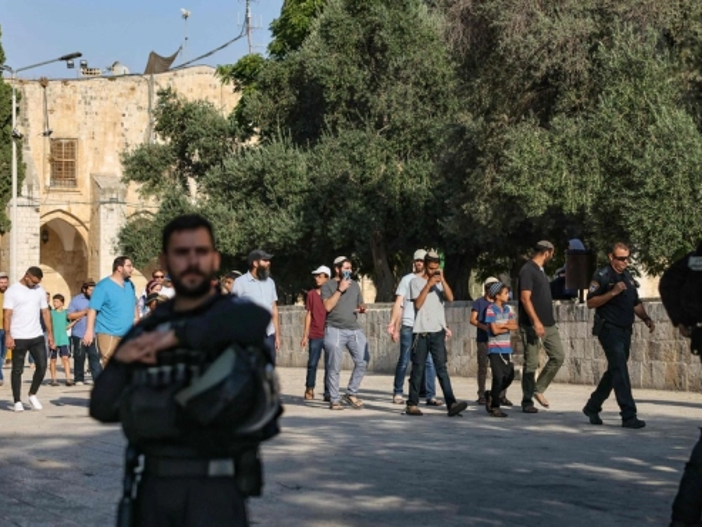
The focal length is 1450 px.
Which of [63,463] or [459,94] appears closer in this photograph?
[63,463]

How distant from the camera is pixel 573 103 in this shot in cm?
2688

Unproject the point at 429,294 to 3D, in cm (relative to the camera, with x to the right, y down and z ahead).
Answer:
(89, 35, 1636)

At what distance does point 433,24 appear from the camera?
1442 inches

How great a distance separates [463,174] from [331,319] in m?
14.0

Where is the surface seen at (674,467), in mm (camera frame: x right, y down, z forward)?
(2371, 1499, 10557)

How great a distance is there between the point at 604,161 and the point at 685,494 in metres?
19.5

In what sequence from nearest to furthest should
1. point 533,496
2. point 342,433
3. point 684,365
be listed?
point 533,496 → point 342,433 → point 684,365

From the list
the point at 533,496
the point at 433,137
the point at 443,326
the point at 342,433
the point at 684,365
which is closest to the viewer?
the point at 533,496

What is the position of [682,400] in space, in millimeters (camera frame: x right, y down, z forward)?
(4158, 1722, 18034)

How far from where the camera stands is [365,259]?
38.6 m

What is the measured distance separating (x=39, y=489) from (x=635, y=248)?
1767cm

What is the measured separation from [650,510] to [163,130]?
38117mm

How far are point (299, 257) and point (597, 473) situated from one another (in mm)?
29370

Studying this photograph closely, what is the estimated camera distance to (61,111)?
2308 inches

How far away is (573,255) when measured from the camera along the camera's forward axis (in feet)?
71.7

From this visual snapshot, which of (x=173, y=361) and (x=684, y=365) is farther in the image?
(x=684, y=365)

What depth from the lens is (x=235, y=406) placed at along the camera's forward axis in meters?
4.07

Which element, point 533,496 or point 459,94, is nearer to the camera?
point 533,496

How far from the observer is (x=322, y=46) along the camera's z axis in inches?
1479

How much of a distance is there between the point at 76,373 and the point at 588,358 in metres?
9.03

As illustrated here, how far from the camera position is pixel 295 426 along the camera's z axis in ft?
46.7

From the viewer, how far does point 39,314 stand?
59.1 ft
